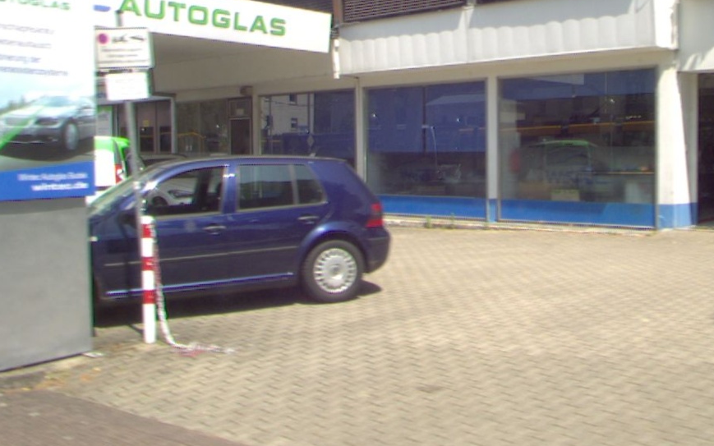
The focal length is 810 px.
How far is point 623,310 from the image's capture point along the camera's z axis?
6946 mm

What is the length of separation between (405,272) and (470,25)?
712 cm

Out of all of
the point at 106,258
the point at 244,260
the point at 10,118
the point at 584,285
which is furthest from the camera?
the point at 584,285

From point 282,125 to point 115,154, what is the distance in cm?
889

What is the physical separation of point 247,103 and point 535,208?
12380 mm

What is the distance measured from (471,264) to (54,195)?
18.9ft

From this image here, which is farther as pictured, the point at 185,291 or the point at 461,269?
the point at 461,269

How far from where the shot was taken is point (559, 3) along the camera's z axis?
13.9m

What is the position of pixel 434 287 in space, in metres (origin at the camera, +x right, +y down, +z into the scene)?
(0.84, 0.66, 8.60)

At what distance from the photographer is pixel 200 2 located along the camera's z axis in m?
14.9

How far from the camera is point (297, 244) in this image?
25.5ft

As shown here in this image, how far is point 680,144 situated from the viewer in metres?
13.5

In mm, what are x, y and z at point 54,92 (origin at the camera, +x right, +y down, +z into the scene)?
(-2156, -912, 6012)

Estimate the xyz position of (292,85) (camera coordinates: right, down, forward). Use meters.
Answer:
(-1.57, -3.27, 20.06)

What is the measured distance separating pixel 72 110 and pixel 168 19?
8.86 meters

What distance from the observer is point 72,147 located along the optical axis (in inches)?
242

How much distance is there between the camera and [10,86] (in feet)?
19.0

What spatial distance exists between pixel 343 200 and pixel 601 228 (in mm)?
7667

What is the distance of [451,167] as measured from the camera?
17.1 metres

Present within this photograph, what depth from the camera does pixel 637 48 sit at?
13.1 metres

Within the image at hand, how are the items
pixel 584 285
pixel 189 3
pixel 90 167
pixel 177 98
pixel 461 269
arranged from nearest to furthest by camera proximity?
pixel 90 167
pixel 584 285
pixel 461 269
pixel 189 3
pixel 177 98

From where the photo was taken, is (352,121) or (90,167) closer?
(90,167)

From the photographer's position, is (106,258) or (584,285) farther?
(584,285)
